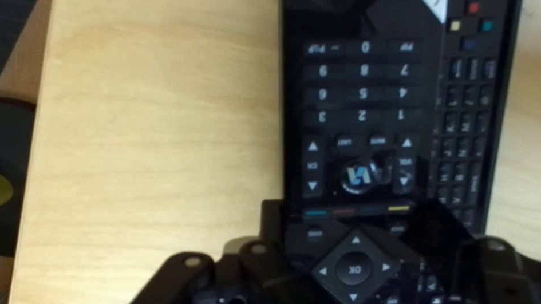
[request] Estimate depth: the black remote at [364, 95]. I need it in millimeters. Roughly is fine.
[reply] 147
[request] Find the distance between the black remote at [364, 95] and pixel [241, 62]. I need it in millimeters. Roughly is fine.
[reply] 50
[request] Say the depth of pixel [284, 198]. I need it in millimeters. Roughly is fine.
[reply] 154
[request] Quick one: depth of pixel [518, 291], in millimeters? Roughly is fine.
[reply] 94
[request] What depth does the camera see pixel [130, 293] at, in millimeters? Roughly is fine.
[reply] 186
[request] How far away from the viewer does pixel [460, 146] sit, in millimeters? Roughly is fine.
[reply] 160
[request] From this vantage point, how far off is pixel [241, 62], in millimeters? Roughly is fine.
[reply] 166
